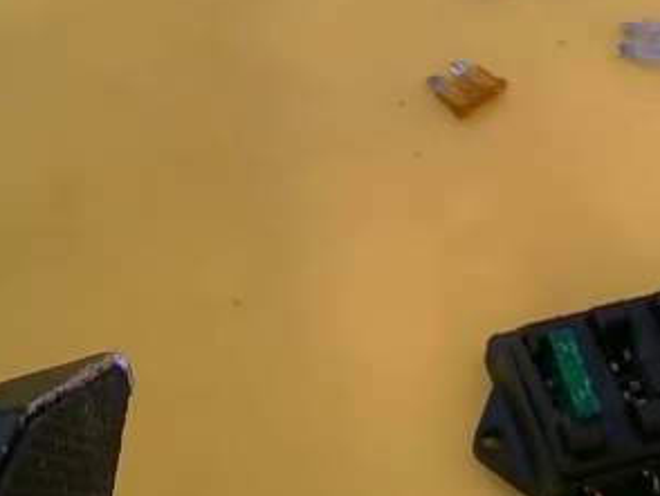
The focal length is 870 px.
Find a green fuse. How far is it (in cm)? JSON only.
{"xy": [571, 378], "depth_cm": 18.3}
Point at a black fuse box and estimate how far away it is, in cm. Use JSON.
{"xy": [611, 423], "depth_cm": 18.1}
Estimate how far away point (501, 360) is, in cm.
19.8
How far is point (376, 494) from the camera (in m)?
0.203
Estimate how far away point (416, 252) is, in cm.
23.4
